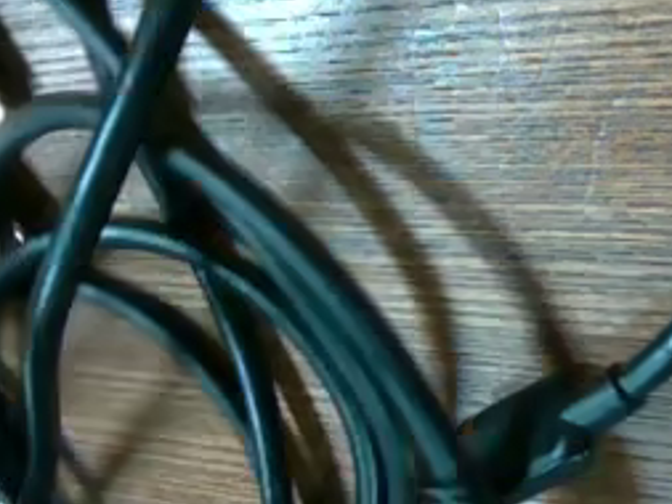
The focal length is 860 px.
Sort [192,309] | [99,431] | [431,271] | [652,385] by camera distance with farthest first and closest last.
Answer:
[99,431] → [192,309] → [431,271] → [652,385]

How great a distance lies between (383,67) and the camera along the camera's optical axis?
0.424 ft

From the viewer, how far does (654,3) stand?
106 mm

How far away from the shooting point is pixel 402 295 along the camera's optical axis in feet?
0.456

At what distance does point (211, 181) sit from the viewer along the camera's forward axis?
5.53 inches

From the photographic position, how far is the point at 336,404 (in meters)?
0.148

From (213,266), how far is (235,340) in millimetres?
14

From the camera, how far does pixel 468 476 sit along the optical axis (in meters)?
0.124

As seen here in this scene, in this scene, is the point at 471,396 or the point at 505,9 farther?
the point at 471,396

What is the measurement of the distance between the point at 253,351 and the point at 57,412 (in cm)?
4.8

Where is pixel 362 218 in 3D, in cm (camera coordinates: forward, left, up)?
(13.9, -0.5, 0.5)

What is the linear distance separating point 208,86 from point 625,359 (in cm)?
8.0

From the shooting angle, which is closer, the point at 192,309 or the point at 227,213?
the point at 227,213

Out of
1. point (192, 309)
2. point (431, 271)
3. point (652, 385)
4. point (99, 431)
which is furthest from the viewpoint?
point (99, 431)

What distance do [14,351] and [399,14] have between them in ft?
0.375

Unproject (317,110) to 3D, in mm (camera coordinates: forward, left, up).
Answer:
(138, 2, 22)

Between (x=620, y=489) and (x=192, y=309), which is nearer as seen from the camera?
(x=620, y=489)

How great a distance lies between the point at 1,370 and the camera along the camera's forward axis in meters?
0.195

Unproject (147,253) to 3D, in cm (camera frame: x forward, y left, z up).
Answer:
(16.6, 3.3, -0.1)

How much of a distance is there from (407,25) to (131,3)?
0.051 metres

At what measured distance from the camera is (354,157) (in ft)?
0.448

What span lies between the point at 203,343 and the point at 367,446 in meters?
0.041

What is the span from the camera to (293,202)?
14.5 centimetres
